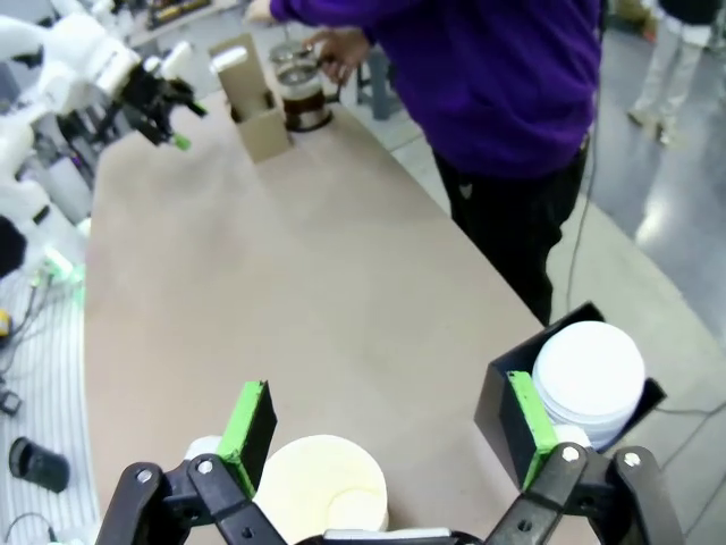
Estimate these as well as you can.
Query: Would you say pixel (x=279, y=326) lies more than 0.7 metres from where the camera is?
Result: No.
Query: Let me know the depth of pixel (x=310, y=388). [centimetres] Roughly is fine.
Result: 46 centimetres, roughly.
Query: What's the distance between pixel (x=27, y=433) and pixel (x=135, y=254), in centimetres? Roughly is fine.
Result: Close to 48 centimetres.
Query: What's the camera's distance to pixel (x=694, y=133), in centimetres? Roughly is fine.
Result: 196 centimetres from the camera.
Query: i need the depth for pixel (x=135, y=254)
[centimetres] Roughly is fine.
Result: Its depth is about 65 centimetres.
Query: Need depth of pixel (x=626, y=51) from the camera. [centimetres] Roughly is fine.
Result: Its depth is about 272 centimetres.
